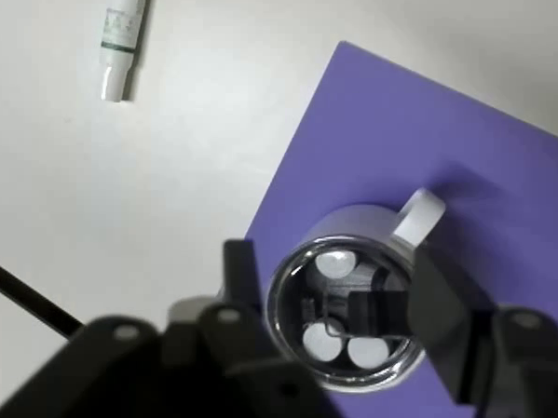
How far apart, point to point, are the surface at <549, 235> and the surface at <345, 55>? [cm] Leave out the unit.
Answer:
16.4
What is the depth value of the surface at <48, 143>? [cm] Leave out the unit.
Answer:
49.7
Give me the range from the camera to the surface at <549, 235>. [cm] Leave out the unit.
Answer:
42.3
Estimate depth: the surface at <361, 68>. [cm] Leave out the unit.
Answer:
43.3
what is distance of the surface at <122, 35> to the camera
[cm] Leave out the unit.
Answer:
44.8
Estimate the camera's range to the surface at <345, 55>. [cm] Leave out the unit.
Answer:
43.4
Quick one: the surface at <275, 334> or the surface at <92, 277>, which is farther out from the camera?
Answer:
surface at <92, 277>
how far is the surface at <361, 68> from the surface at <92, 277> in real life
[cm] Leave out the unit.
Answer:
25.0
